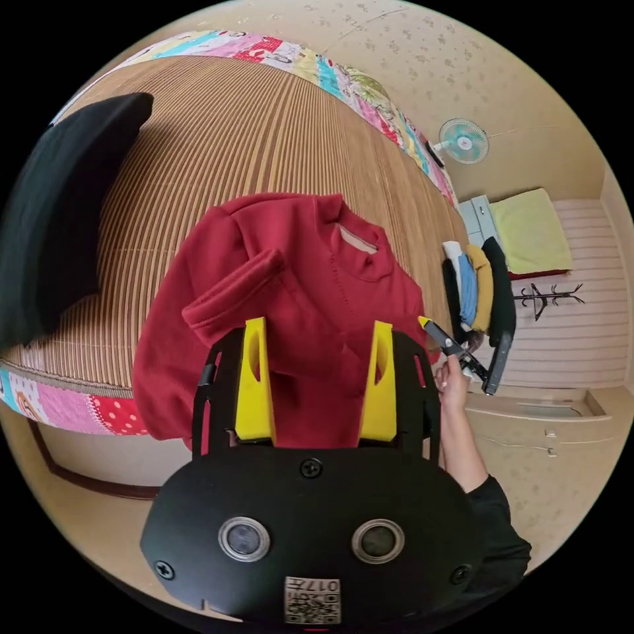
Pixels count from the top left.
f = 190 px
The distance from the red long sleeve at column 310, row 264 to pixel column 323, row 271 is 24 millimetres.
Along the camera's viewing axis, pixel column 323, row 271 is 275 millimetres out.
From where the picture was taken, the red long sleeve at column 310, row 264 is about 263 millimetres away.
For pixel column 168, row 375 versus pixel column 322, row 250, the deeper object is pixel column 322, row 250.
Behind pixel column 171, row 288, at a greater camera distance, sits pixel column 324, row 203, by 99 millimetres.
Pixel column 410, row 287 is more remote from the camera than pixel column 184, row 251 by 226 millimetres.
